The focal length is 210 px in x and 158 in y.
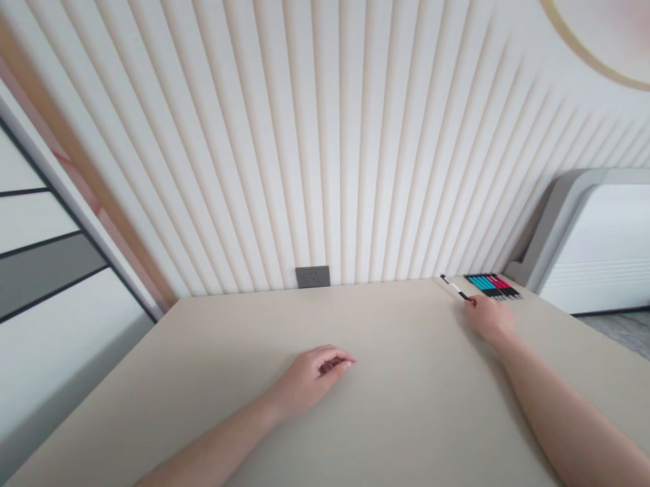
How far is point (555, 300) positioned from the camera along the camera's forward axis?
854 millimetres

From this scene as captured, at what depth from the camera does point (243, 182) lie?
441mm

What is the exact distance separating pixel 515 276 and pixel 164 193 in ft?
3.069

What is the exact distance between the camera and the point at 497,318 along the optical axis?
379 millimetres

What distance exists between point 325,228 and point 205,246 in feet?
0.917

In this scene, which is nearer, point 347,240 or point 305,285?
point 347,240

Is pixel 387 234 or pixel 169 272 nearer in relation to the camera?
pixel 387 234

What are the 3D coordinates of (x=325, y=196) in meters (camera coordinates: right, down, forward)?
(0.003, -0.136, 0.462)

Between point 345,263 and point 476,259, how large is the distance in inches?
15.58

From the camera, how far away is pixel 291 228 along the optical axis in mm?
509

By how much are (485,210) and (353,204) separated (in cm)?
34.6

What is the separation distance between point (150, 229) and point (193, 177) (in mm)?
187

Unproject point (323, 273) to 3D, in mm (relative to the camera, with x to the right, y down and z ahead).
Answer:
(-2, 108, 590)

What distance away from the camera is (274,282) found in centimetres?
61.0

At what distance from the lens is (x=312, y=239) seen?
52.7 centimetres

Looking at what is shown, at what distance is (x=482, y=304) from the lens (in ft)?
1.353

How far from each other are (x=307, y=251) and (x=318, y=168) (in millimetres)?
257

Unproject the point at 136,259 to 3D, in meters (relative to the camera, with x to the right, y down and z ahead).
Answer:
(-0.430, 0.046, 0.551)

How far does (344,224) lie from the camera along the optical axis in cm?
50.5

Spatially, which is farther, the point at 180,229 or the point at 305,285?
the point at 305,285

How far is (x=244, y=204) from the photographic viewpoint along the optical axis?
18.36 inches
